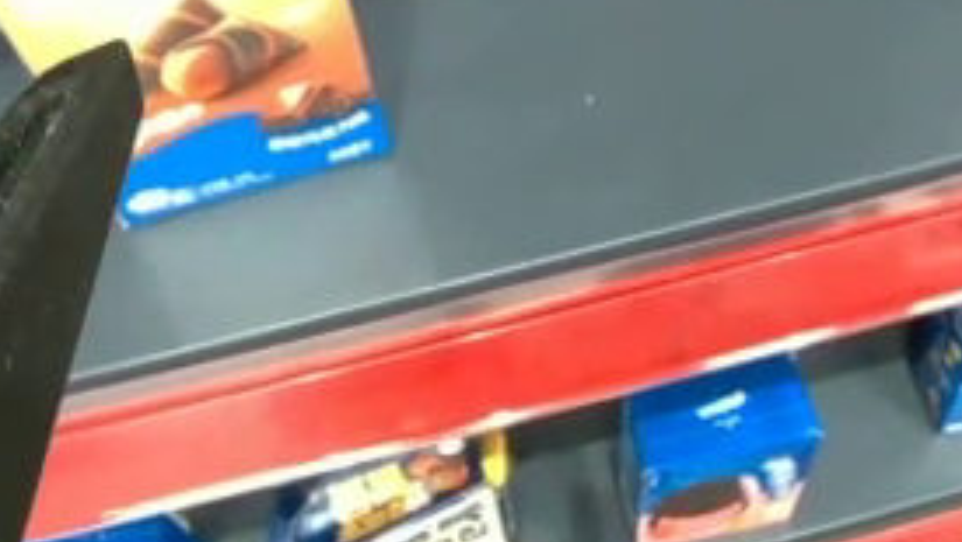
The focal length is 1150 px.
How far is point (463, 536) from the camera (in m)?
0.598
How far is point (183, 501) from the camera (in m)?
0.344
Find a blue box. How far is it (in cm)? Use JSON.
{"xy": [722, 431], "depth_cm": 59.6}
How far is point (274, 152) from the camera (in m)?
0.343
